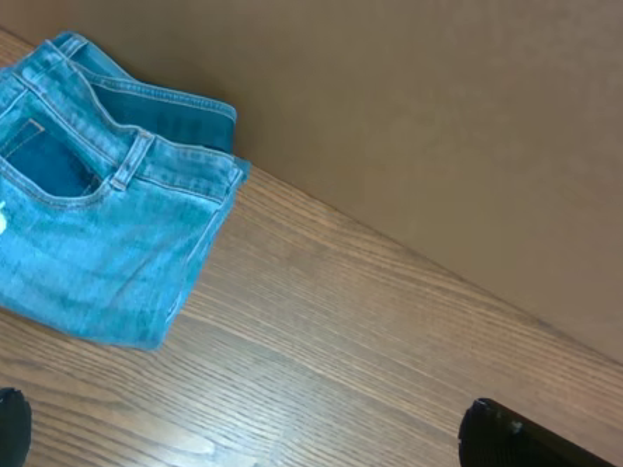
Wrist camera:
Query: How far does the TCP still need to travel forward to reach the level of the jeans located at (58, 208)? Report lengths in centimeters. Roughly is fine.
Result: 25 centimeters
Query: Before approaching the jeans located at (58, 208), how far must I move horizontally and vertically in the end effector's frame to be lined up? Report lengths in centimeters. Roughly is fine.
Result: left by 14 centimeters, down by 5 centimeters
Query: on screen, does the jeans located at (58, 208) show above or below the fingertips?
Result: above
